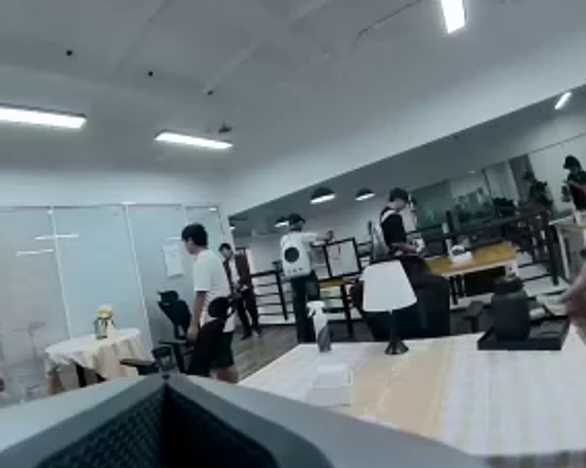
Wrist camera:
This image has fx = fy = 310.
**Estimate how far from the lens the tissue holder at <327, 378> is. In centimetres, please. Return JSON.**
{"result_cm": 99.0}

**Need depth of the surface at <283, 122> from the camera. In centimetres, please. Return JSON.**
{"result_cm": 498.8}

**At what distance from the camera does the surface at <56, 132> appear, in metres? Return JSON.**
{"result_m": 3.126}

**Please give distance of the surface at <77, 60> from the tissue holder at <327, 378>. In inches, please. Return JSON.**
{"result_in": 141.3}

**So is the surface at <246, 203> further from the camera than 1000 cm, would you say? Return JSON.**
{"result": false}

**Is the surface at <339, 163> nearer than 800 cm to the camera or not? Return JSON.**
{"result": true}

